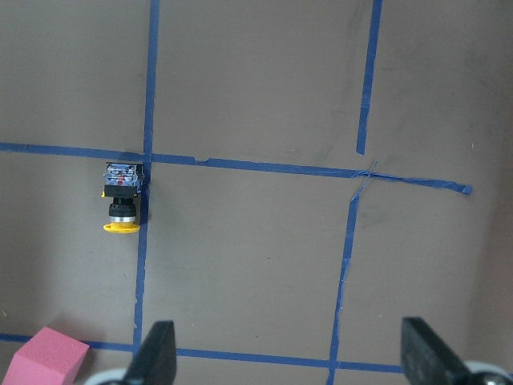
Prompt: relative position of the pink cube seen at column 50, row 358 wrt fingertips in gripper coords
Response: Left 24.3 cm / down 14.9 cm / forward 23.2 cm.

